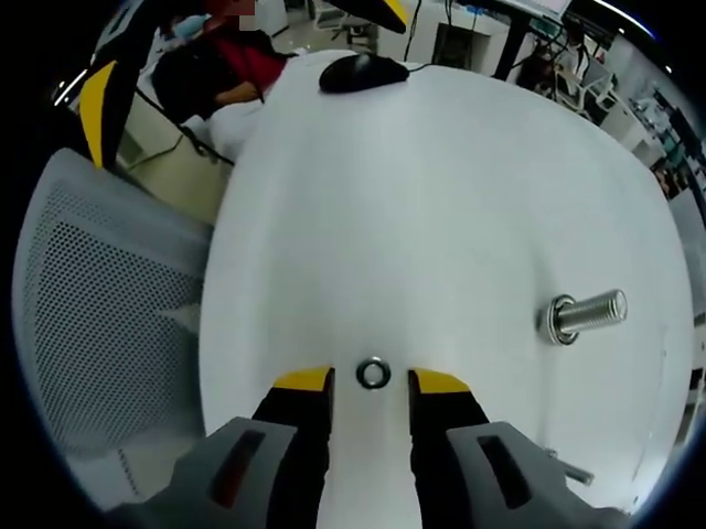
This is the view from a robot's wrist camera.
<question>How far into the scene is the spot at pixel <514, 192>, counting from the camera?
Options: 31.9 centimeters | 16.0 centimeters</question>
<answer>16.0 centimeters</answer>
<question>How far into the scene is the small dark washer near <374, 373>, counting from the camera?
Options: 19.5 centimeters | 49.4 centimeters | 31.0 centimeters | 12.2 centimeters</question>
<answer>12.2 centimeters</answer>
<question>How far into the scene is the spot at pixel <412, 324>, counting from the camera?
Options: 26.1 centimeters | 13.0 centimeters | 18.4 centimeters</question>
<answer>13.0 centimeters</answer>
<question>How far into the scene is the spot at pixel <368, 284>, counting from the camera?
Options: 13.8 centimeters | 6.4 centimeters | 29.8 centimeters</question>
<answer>13.8 centimeters</answer>
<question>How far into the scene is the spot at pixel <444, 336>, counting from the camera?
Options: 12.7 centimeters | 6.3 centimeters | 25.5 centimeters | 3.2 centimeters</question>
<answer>12.7 centimeters</answer>
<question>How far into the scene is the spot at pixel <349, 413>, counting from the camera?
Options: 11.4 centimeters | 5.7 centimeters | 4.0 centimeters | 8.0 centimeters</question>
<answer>11.4 centimeters</answer>
